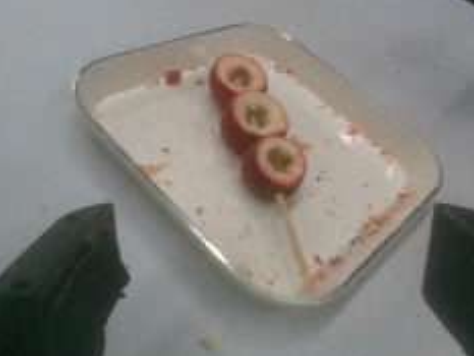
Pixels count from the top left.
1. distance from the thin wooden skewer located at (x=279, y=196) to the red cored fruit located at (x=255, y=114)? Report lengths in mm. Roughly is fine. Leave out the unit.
49
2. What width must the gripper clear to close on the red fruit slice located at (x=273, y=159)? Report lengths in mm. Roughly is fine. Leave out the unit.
29
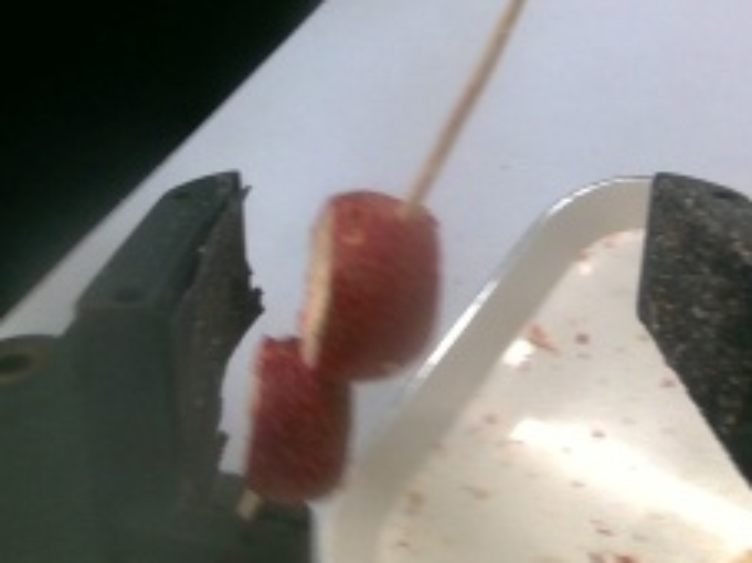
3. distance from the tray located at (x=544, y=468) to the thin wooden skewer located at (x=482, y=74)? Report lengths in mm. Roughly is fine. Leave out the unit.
204
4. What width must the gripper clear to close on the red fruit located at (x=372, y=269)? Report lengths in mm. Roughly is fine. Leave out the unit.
20
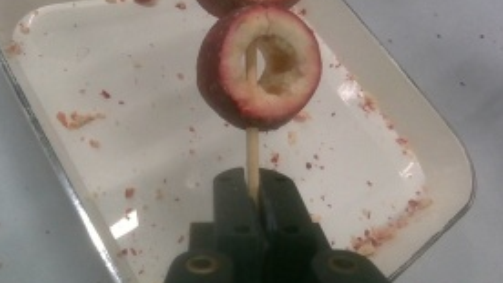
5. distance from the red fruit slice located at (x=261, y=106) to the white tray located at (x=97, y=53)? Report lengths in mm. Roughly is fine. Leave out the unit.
82
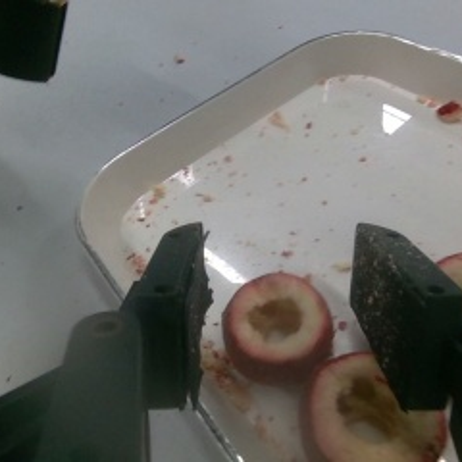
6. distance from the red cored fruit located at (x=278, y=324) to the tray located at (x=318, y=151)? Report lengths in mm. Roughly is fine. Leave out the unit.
82
